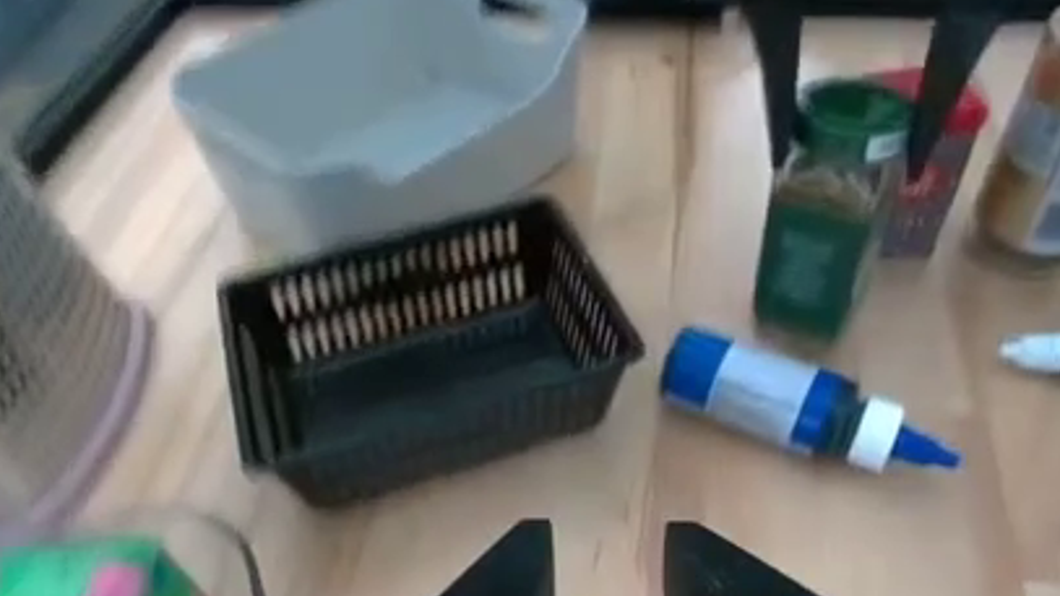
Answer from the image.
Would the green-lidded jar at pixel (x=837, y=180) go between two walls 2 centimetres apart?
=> no
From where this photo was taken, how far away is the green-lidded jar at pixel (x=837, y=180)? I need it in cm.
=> 32.2 centimetres
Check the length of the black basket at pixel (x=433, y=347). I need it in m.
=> 0.156 metres
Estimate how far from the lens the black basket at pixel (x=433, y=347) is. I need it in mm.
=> 406 millimetres
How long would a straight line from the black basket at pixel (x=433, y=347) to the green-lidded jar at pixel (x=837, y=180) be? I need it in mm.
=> 193 millimetres
